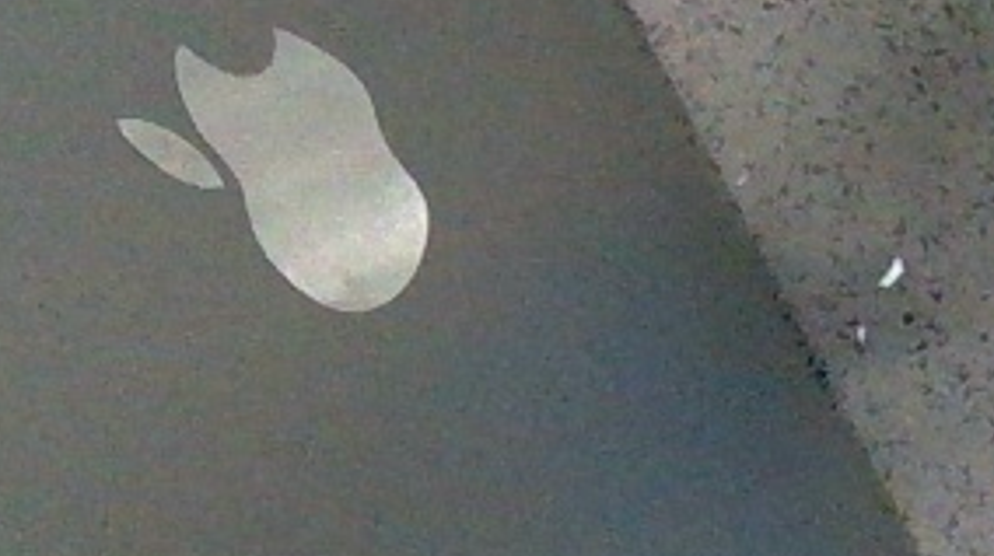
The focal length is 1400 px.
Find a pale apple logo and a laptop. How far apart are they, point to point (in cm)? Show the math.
Pale apple logo: pixel (337, 211), depth ~ 21.6 cm
Laptop: pixel (145, 379), depth ~ 20.4 cm
Offset across the image ~ 3.6 cm
Depth offset = 21.6 - 20.4 = 1.2 cm
Straight-line distance = sqrt(offset across the image**2 + depth offset**2) = sqrt(3.6**2 + 1.2**2) = 3.8 cm
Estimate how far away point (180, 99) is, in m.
0.212
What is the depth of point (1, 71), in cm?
20.6
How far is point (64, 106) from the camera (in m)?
0.207
